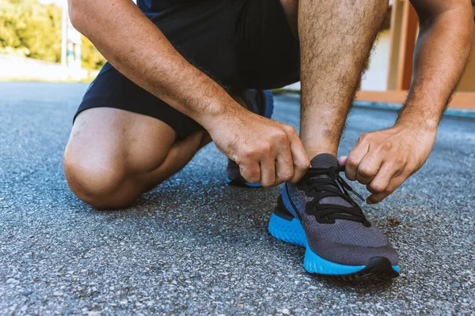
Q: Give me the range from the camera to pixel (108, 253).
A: 1139 millimeters
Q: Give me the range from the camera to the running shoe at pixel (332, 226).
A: 1115 millimeters
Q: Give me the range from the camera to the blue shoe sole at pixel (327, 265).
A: 1069 millimeters
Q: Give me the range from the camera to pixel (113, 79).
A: 1485 millimeters
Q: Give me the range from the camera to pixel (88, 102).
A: 1473 millimeters
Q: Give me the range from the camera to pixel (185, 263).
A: 1116 millimeters
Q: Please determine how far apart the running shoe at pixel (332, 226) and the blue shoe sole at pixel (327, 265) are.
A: 75 millimeters
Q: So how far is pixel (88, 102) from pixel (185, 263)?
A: 522 millimeters
